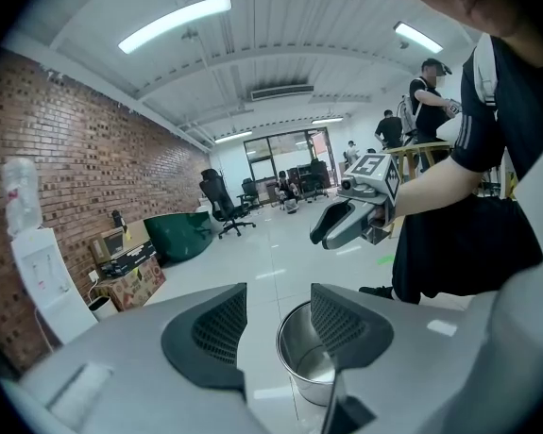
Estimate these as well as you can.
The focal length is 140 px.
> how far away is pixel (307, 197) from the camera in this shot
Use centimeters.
420.3 centimeters from the camera.
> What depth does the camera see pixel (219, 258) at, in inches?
About 62.3 inches.
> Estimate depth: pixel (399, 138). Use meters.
Its depth is about 1.934 meters.
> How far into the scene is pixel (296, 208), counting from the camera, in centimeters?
The camera is 305.7 centimeters from pixel (296, 208).
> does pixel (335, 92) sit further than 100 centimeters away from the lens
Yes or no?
yes
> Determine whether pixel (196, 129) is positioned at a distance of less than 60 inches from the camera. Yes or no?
no
